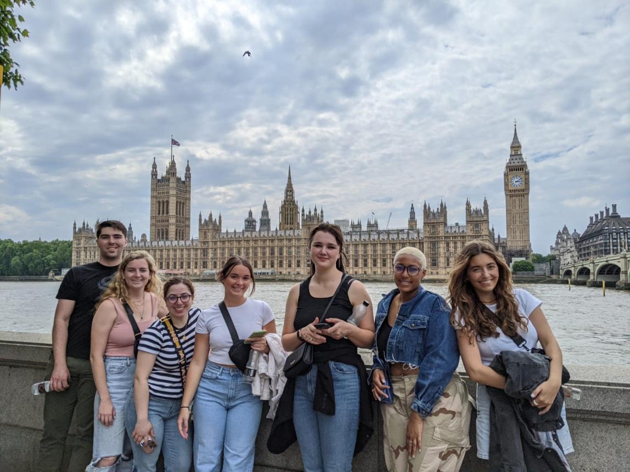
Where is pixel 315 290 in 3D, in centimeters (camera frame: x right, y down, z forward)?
(0, 26, 221)

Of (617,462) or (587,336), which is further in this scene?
(587,336)

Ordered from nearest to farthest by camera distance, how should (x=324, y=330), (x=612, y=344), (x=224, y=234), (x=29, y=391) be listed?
1. (x=324, y=330)
2. (x=29, y=391)
3. (x=612, y=344)
4. (x=224, y=234)

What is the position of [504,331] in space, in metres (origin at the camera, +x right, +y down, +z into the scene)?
(0.81, 0.41, 1.96)

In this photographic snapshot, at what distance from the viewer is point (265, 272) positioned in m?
64.0

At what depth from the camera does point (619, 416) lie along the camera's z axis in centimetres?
207

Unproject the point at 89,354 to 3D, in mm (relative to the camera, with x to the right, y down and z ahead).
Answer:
(-1235, 650, 2518)

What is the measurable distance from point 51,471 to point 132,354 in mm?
849

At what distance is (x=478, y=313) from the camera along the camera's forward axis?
200 cm

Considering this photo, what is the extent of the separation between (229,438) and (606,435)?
1.75m

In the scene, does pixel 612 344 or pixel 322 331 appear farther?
pixel 612 344

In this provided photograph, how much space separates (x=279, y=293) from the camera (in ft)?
103

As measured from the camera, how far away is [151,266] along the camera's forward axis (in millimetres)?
2594

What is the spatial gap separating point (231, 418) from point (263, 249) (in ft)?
213

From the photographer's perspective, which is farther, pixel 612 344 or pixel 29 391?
pixel 612 344

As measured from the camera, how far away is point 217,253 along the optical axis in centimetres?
6912

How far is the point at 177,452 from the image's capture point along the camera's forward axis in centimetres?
232

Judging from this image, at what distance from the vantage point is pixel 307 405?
211 centimetres

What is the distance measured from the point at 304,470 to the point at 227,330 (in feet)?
2.78

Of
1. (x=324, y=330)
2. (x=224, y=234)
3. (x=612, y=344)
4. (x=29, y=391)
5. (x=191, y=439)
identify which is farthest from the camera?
(x=224, y=234)

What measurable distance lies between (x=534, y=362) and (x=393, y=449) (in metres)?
0.72

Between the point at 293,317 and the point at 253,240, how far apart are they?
65807 mm

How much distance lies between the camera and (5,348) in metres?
2.99
